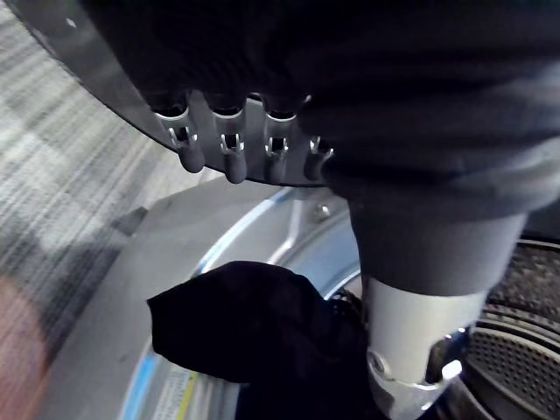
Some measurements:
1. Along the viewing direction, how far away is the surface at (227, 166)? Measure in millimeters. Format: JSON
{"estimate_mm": 162}
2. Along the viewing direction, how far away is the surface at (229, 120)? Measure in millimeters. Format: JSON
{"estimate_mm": 136}
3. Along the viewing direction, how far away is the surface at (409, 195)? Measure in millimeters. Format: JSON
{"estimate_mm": 64}
